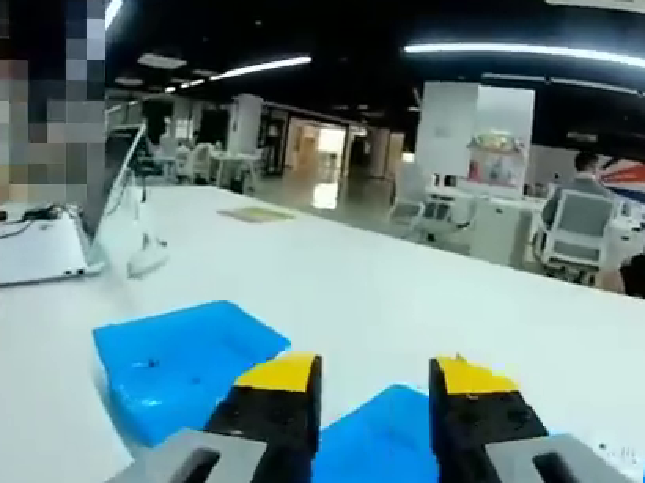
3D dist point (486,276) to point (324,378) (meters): 0.50
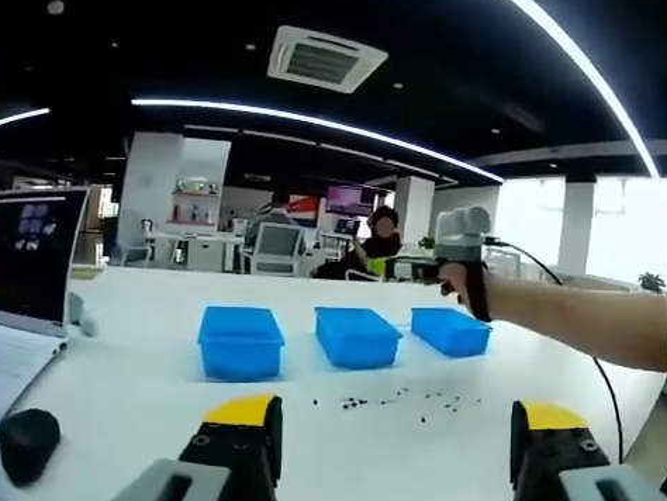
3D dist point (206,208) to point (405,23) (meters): 3.26
